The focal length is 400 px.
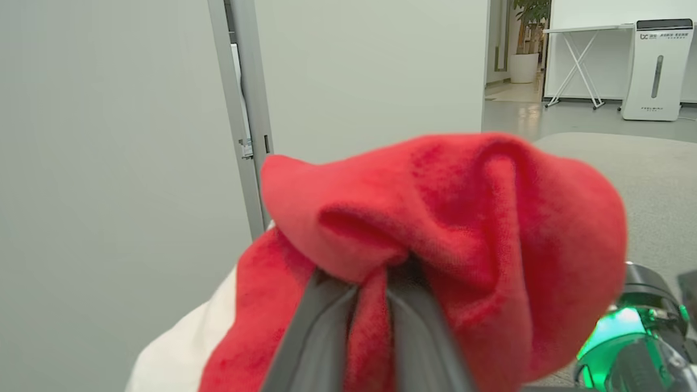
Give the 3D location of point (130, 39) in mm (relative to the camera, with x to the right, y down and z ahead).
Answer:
(-306, -221, 560)

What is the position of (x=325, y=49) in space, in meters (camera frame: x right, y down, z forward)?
(-0.047, -0.307, 0.836)

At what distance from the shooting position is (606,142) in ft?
3.525

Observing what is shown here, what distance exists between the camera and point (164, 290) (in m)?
0.657

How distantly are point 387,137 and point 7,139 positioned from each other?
0.778 metres

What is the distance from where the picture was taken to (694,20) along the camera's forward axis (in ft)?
9.259

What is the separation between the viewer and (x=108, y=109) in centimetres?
55.3

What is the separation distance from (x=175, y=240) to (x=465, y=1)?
1089mm

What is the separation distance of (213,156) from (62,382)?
1.339ft

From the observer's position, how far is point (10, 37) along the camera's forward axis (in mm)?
460

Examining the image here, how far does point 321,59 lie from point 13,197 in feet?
1.900

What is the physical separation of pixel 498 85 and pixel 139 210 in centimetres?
495.8

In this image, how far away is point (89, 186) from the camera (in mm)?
551

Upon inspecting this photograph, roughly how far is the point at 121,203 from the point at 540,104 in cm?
433.5

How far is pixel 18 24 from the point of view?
46.3cm

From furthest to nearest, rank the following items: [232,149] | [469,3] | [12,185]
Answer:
[469,3] > [232,149] > [12,185]

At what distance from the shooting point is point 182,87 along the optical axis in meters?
0.627

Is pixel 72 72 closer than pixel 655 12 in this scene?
Yes

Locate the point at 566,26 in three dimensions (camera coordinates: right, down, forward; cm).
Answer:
(198.5, -153.8, 353.3)

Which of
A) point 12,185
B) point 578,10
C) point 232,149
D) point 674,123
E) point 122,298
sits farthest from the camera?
point 578,10

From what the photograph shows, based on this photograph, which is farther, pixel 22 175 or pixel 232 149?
pixel 232 149

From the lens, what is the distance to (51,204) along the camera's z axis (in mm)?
519
